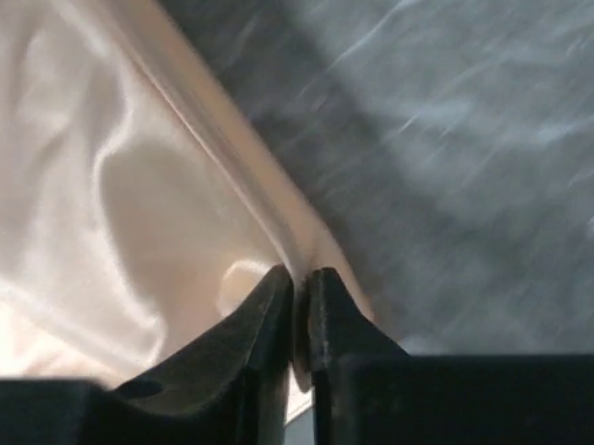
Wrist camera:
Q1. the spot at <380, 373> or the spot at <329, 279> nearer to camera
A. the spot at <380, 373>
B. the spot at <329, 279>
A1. A

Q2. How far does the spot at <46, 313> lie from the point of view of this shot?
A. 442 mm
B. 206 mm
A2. B

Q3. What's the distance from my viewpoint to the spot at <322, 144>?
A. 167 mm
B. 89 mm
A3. A

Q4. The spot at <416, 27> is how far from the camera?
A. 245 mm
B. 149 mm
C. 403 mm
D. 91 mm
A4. B

